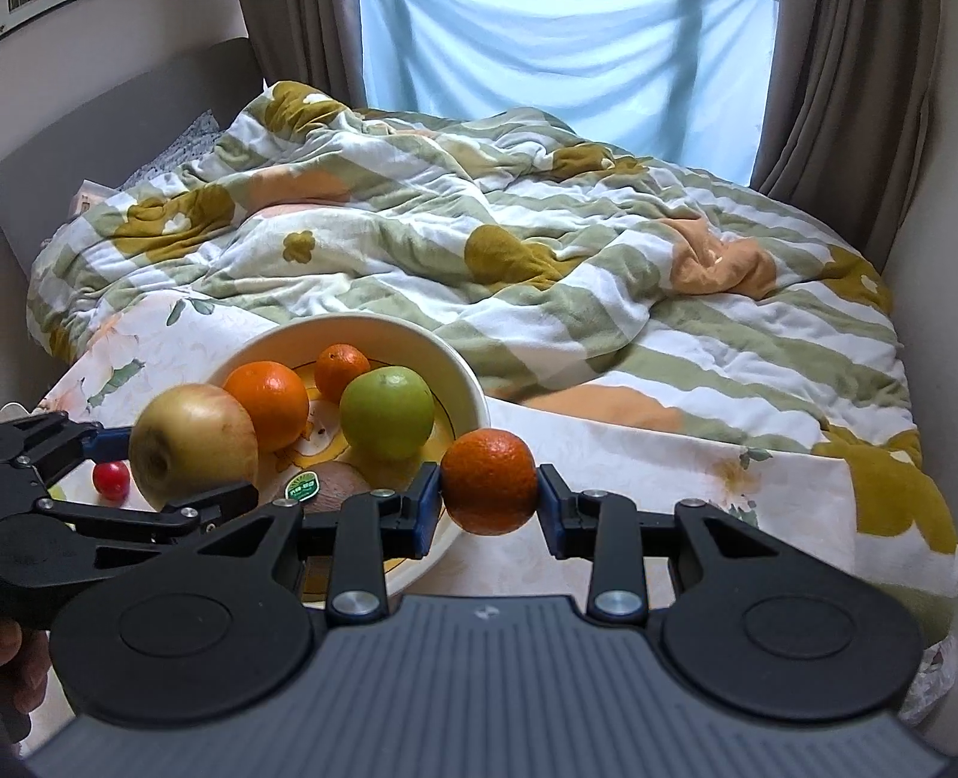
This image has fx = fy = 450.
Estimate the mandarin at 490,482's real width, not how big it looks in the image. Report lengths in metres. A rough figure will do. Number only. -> 0.03
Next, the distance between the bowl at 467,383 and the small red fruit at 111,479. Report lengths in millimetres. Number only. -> 246
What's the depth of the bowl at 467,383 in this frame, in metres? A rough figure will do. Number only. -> 0.24
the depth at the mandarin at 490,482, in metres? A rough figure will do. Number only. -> 0.12
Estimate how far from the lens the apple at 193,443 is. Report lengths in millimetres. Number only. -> 162
